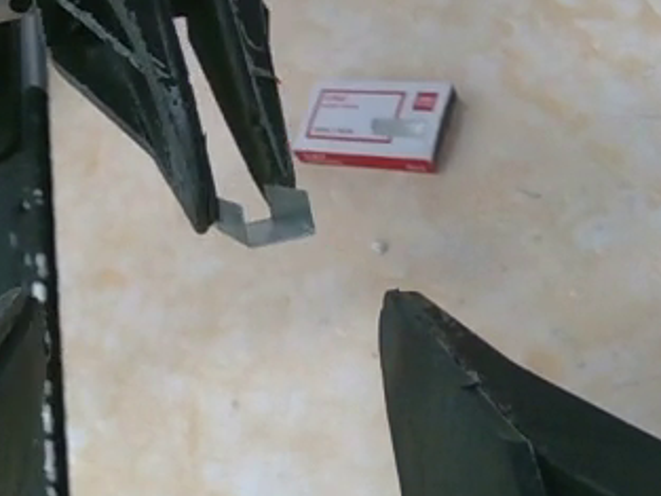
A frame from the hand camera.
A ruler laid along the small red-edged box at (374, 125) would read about 6.6 cm.
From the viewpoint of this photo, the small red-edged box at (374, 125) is 40.5 cm away.
